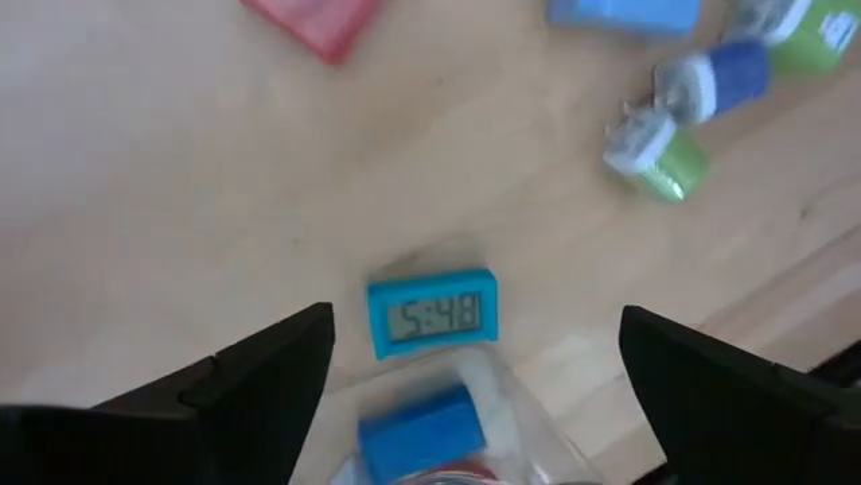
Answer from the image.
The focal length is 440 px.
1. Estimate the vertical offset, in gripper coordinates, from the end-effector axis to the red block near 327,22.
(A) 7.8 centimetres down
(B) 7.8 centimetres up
B
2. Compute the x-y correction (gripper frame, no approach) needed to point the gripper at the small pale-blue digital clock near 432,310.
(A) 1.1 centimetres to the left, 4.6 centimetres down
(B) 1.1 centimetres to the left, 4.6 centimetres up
A
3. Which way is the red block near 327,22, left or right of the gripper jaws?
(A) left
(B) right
A
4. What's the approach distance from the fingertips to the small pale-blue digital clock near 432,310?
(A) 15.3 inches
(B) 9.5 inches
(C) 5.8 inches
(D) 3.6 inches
D
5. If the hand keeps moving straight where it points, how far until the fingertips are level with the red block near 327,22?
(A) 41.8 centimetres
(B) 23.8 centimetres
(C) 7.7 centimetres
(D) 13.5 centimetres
C
